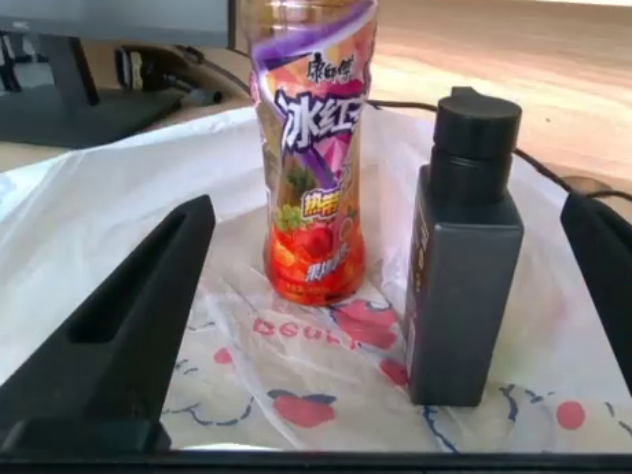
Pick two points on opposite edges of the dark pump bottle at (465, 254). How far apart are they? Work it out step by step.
Physical size ≈ 14.3 cm
Opposite edges: (451, 405), (481, 95)
Apparent size = √((481 - 451)² + (405 - 95)²) = 311 px
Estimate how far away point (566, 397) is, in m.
0.193
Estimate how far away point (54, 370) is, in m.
0.071
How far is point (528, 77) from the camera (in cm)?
45.7
